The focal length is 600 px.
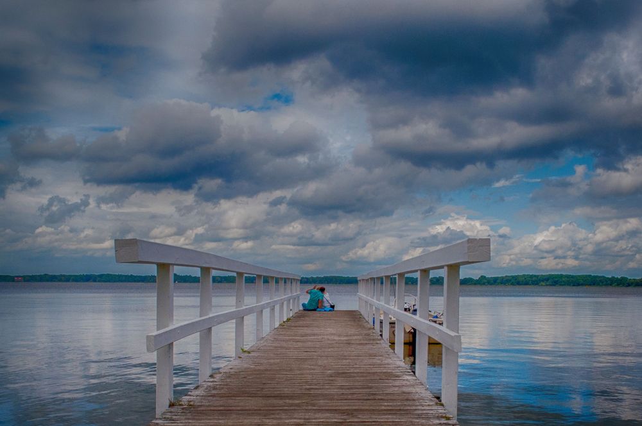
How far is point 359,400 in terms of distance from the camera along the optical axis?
218 inches

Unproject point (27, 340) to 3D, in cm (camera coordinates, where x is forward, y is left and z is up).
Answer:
(2420, 1183, -513)

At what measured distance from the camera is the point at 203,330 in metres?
6.24

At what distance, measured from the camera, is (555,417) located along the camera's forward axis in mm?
11812

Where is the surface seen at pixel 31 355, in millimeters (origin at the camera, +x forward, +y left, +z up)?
(19578, 9440, -4652)

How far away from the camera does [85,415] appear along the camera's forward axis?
11570 mm

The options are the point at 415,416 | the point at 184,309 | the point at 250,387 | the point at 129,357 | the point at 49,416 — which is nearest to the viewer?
the point at 415,416

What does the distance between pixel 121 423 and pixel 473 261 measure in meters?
9.02

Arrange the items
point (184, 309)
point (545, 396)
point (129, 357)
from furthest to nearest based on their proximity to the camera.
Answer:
point (184, 309)
point (129, 357)
point (545, 396)

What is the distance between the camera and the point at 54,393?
44.5 feet

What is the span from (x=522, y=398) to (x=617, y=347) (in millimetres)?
12533

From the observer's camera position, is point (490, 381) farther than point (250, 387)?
Yes

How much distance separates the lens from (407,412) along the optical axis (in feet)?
16.7

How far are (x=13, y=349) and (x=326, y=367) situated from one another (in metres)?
17.8

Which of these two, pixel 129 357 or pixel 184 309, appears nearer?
pixel 129 357

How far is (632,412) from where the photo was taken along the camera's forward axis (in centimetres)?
1238

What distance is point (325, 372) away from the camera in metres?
7.05

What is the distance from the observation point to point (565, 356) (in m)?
20.8

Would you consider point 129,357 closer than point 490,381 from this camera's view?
No

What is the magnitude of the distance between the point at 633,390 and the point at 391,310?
950 centimetres

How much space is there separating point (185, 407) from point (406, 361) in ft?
48.7

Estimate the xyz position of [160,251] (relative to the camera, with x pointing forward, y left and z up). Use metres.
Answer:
(4.64, 1.24, -0.30)

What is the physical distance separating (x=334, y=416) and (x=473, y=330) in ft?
86.1
